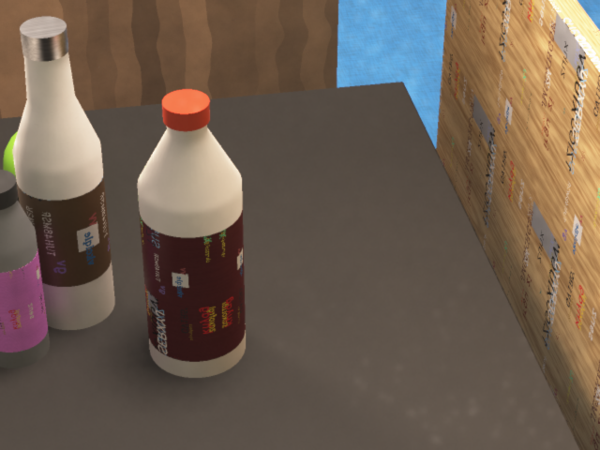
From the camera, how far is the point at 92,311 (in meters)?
1.040

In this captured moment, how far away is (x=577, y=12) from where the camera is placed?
1.022 m

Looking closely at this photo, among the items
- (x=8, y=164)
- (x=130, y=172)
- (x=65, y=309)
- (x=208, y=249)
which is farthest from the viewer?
(x=130, y=172)

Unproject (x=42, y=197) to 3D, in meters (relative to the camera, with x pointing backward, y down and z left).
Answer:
(-0.976, -0.019, 0.175)

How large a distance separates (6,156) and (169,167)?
27.0 cm

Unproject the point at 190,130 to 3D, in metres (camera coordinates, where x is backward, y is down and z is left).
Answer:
(-0.907, -0.059, 0.069)

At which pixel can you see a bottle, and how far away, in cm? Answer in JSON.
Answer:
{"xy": [63, 184], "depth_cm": 97.0}

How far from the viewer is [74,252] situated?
3.294 ft

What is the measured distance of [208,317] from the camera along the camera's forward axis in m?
0.973

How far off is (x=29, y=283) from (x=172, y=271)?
0.103 metres

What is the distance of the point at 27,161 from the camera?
3.167 feet

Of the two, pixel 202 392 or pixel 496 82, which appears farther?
pixel 496 82

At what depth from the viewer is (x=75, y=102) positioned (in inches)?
37.92

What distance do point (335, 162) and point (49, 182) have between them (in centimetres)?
32.5

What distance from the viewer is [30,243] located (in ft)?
3.160

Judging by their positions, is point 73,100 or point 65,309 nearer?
point 73,100

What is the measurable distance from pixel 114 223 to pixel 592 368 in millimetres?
393

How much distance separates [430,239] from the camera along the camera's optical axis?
1.135 meters
